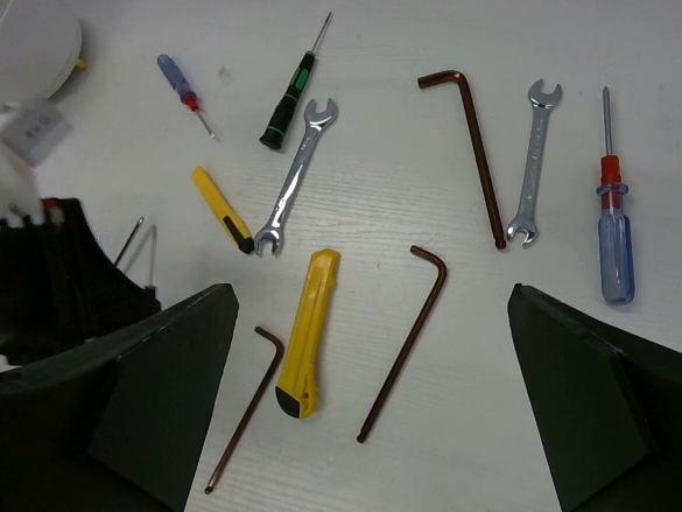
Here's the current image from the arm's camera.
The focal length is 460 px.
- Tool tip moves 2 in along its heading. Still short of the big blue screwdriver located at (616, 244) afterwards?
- Yes.
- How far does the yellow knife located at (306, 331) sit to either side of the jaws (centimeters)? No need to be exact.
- 5 cm left.
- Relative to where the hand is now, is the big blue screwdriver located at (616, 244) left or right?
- Right.
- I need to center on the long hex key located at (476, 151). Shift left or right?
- Right.
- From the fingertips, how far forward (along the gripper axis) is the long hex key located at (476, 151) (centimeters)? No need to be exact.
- 20 cm.
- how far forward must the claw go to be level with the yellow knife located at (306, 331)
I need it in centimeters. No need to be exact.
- 9 cm.
